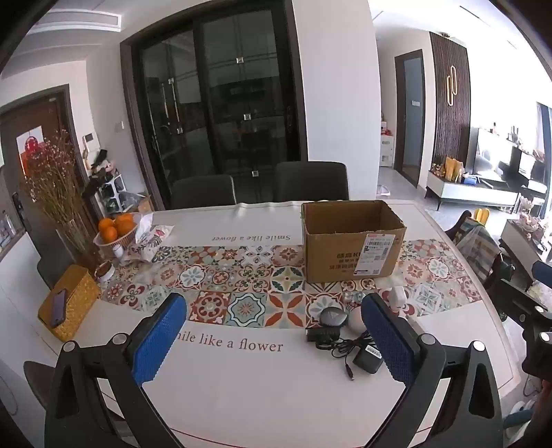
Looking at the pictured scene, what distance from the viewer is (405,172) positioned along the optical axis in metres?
3.124

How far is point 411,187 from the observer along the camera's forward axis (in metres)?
2.631

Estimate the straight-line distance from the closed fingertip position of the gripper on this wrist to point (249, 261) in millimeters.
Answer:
493

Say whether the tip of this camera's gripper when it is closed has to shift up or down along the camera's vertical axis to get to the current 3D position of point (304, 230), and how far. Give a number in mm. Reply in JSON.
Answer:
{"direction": "up", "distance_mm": 43}

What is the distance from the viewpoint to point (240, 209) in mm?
892

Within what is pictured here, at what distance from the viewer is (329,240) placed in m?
0.435

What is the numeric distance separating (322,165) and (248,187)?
1.018 meters

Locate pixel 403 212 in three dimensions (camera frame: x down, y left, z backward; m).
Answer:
(-0.090, -0.535, -0.754)

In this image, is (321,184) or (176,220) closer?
(176,220)

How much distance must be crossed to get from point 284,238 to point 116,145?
2073 millimetres

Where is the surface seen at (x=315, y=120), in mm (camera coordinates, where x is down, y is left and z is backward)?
(-856, -309, -1403)

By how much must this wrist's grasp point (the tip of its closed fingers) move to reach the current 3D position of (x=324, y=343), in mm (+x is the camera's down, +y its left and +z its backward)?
(179, -99, -240)

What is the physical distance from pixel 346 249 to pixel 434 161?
271.8 cm

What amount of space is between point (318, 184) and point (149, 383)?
1.029m

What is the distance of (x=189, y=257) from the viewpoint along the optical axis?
657mm

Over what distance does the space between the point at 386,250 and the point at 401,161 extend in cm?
370.9

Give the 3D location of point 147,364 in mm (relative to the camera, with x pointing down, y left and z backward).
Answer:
(52, 51, -62)

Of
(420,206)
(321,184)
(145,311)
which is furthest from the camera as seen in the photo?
(321,184)

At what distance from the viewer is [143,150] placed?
5.416ft

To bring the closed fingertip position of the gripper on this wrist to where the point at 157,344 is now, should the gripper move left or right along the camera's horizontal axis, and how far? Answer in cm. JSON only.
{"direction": "left", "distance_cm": 5.0}

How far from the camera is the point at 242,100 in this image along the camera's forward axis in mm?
1452

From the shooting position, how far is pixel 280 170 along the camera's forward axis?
104.0 centimetres

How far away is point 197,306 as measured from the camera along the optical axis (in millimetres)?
490

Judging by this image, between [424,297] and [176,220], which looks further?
[176,220]

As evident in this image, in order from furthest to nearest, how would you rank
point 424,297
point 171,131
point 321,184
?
point 171,131 > point 321,184 > point 424,297

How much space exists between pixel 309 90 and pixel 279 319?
1.510 metres

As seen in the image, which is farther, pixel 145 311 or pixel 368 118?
pixel 368 118
